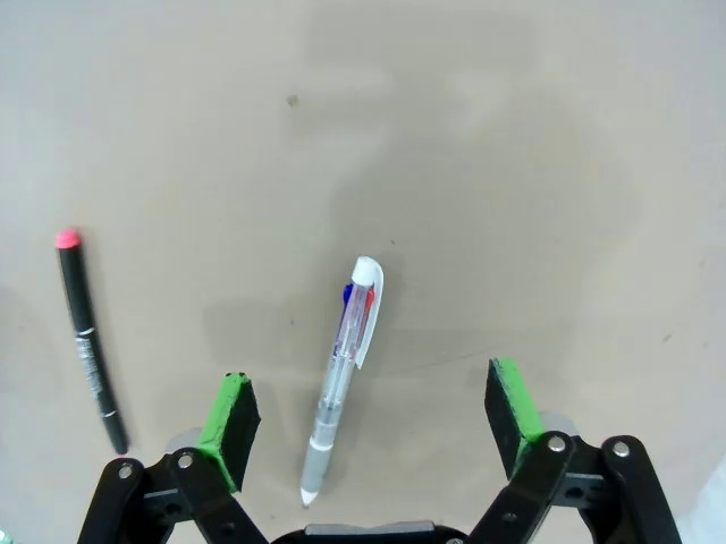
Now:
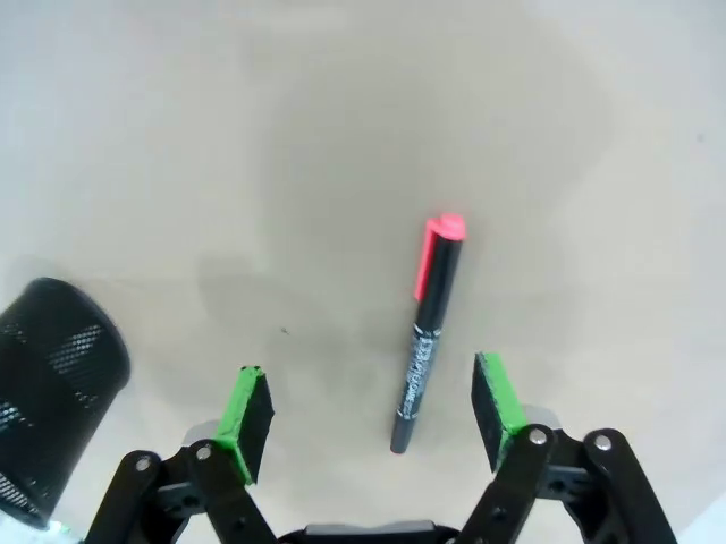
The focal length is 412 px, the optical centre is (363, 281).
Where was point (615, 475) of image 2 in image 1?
on the gripper
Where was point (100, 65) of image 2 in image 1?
out of view
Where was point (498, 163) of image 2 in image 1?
[88, 184]
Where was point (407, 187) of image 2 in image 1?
[46, 213]
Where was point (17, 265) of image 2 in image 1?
out of view
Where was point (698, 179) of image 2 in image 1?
[301, 153]
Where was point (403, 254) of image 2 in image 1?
[57, 265]
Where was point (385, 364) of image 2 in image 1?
[80, 362]
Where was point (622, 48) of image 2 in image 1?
[166, 48]
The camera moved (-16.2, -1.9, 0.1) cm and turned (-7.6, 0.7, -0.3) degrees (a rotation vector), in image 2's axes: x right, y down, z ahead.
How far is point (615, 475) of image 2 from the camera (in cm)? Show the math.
Match in image 1: it moves with the camera, so can't triangulate
Estimated depth ≈ 7.4 cm
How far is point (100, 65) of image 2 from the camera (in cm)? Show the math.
Match in image 1: out of view, so can't triangulate
Estimated depth ≈ 11.5 cm
